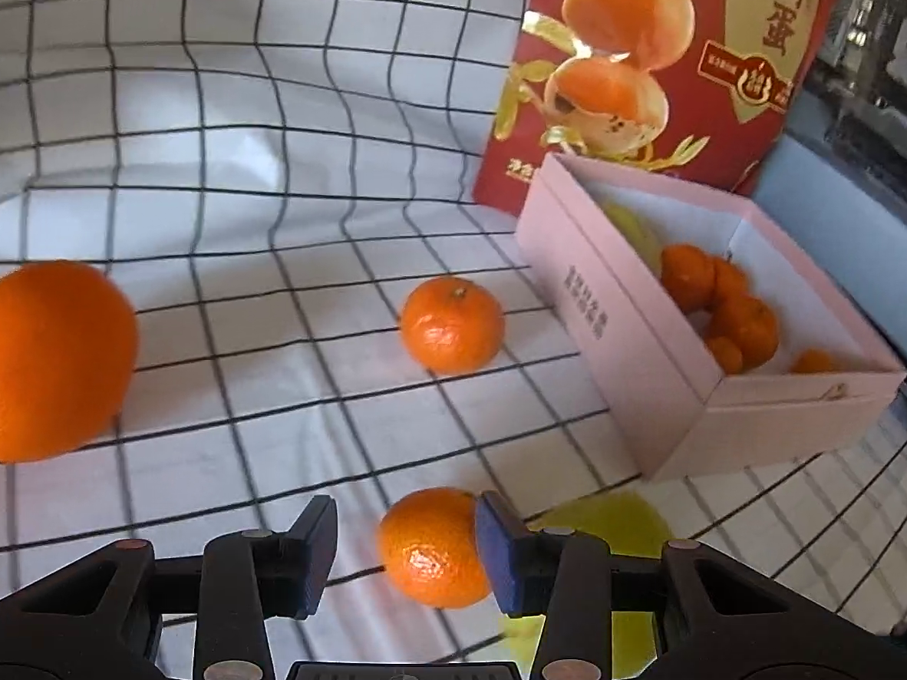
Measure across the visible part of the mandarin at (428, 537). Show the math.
Real span ≈ 3.9 cm
Endpoints: (421, 490), (439, 609)
Span in the image = √((439 - 421)² + (609 - 490)²) = 120 px
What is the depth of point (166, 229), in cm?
27.3
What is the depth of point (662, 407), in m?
0.235
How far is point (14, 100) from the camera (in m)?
0.225
